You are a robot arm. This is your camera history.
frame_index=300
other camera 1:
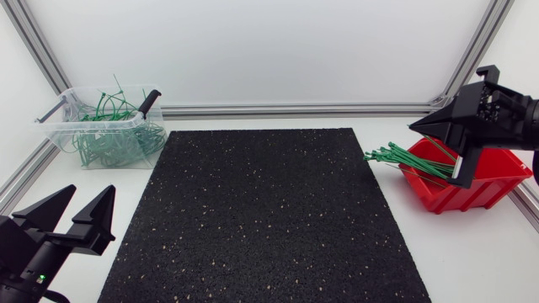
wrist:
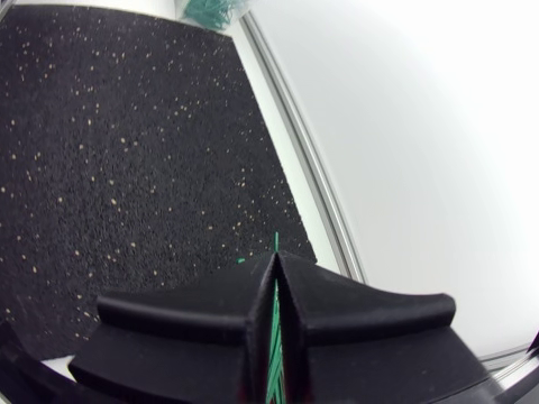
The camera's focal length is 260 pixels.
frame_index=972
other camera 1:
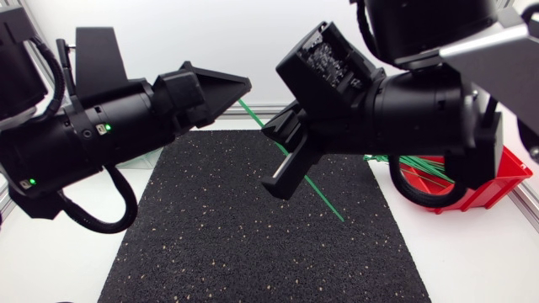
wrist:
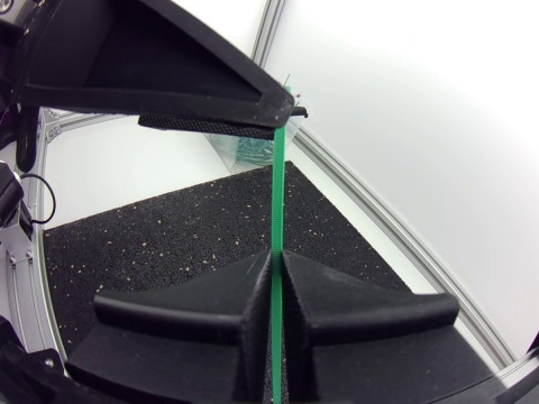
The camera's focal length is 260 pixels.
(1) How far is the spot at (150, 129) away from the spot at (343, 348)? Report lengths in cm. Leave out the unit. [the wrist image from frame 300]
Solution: 38.2
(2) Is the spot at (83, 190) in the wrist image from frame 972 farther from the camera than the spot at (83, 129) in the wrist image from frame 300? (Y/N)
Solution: Y
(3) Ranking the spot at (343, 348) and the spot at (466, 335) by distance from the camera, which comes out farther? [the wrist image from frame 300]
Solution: spot at (466, 335)
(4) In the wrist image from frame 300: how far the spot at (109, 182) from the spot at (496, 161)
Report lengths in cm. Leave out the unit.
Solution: 61.2
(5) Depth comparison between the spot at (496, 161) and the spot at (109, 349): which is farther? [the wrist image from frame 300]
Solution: spot at (496, 161)
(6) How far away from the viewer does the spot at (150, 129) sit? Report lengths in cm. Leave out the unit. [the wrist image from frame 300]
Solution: 34.1
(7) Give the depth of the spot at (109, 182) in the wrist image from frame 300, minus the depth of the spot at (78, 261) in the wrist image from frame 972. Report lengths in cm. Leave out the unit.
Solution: -4.4
